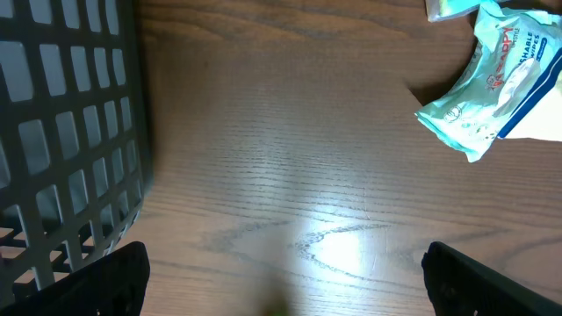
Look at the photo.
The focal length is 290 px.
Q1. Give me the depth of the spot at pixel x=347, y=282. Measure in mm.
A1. Roughly 324 millimetres

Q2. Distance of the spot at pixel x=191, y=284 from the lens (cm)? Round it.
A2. Roughly 35 centimetres

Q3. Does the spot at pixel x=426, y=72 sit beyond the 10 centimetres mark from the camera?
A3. Yes

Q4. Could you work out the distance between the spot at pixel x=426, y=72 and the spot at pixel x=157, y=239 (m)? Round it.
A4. Roughly 0.33 metres

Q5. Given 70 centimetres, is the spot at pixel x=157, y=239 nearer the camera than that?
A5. Yes

